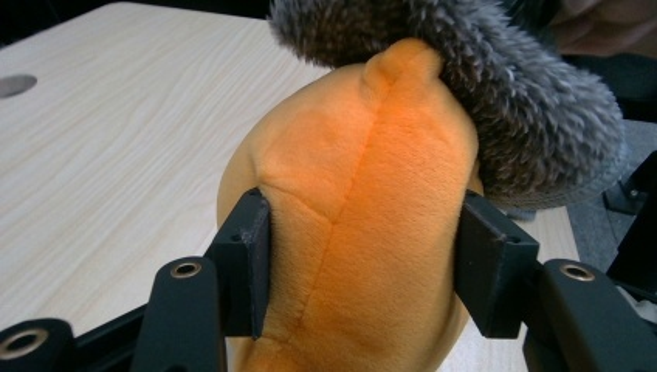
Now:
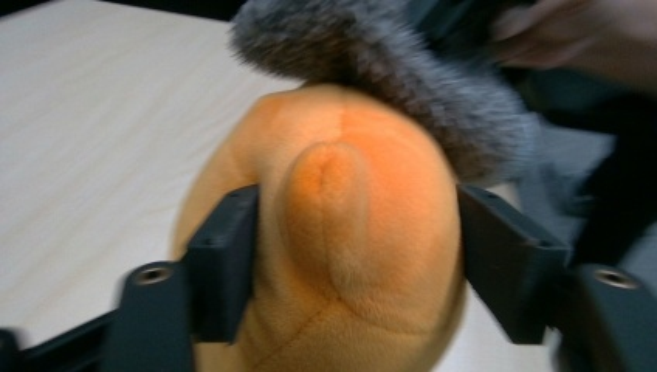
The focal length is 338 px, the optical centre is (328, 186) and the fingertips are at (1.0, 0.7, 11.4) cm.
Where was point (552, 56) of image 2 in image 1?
[606, 44]
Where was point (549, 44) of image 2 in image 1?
[609, 27]
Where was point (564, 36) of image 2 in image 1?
[628, 18]
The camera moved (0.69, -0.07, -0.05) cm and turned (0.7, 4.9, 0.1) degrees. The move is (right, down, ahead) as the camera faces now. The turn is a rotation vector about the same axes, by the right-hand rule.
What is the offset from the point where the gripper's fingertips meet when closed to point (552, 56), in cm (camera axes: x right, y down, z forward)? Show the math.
In image 1: (606, 44)
Lens distortion: small
With the camera's turn undone = (606, 44) rotated by (-0.7, -4.9, -0.1) degrees = (559, 57)
Disparity in x = 559 − 552 = 7 px, too small to triangulate
Depth by eye ≈ 20.5 cm
Right of the camera ≈ 13.8 cm
Down from the camera ≈ -8.0 cm
Offset = (right, down, depth) − fingertips = (13.8, -8.0, 20.5) − (1.0, 0.7, 11.4) = (12.8, -8.7, 9.1) cm
Between the fingers? no
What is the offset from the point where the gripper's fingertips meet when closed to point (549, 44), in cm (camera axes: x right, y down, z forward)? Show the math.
In image 1: (609, 27)
Lens distortion: small
With the camera's turn undone = (609, 27) rotated by (-0.7, -4.9, -0.1) degrees = (562, 41)
Disparity in x = 562 − 549 = 13 px
Pixels from centre = 562 − 328 = 234 px
Depth = (focal length × move right − pixels from centre × move ahead) ÷ disparity = (338 × 0.69 − 234 × (-0.05)) ÷ 13 = (233.22 − (-11.7)) ÷ 13 = 244.92 ÷ 13 = 18.8 cm
Right of the camera = (x − centre x) × depth ÷ focal length = (549 − 328) × 18.8 ÷ 338 = 12.3 cm
Down from the camera = (y − centre y) × depth ÷ focal length = (44 − 186) × 18.8 ÷ 338 = -7.9 cm
Offset = (right, down, depth) − fingertips = (12.3, -7.9, 18.8) − (1.0, 0.7, 11.4) = (11.3, -8.6, 7.4) cm
Between the fingers? no
